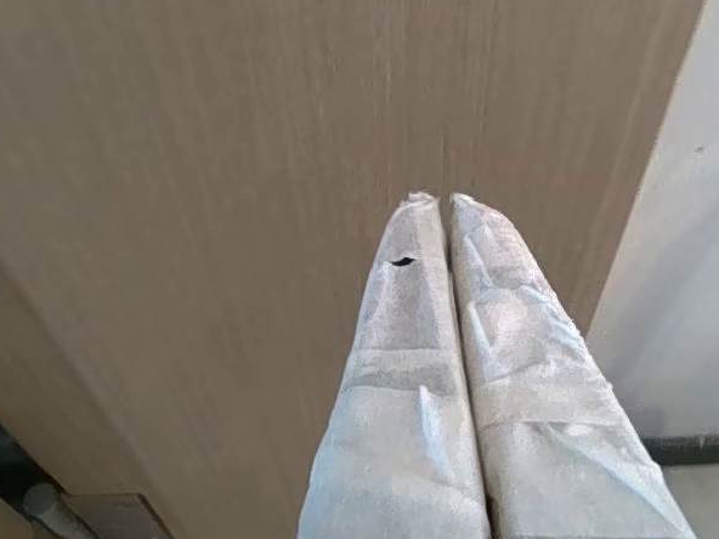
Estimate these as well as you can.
| pixel (360, 141) depth value | 21.3 centimetres |
| farther item, pixel (74, 266) vs pixel (210, 430) | Pixel (210, 430) |
| distance from camera to pixel (207, 306) | 28.2 centimetres |
| distance pixel (74, 266) to pixel (579, 257) | 16.7 centimetres |
| deeper object, pixel (543, 223) vs pixel (163, 395) | Pixel (163, 395) |
| pixel (579, 257) camera distance | 26.0 centimetres |
